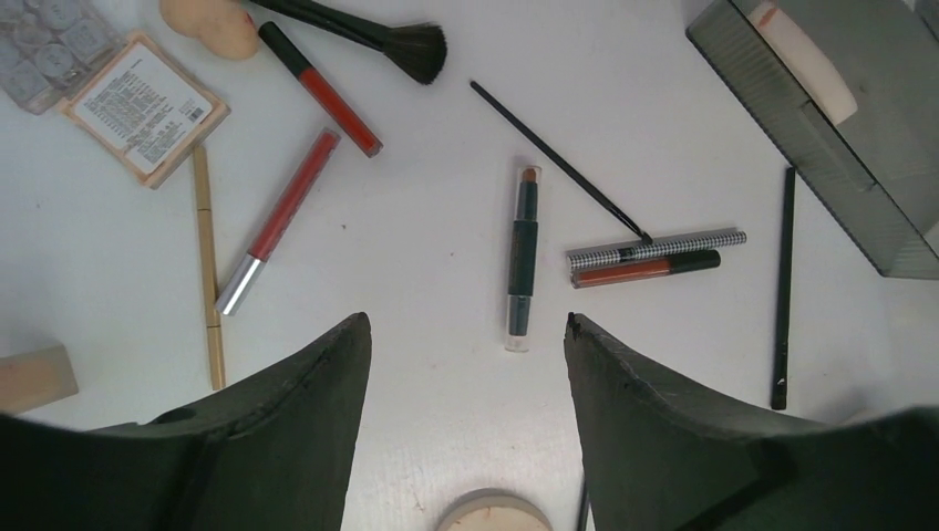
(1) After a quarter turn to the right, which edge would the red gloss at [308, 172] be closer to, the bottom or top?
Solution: top
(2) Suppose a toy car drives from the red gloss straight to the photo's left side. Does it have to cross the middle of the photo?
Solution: no
